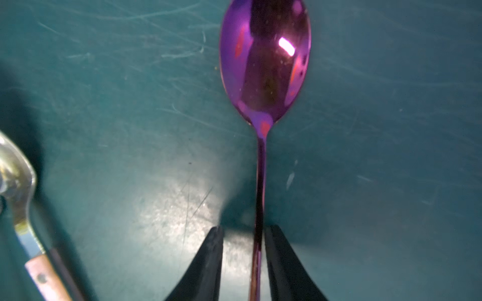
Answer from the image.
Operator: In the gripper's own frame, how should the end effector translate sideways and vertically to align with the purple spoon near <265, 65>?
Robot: Move the gripper 0.006 m right and 0.083 m up.
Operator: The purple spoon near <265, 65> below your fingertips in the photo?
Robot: No.
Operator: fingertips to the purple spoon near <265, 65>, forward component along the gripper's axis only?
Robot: Around 0.023 m forward.
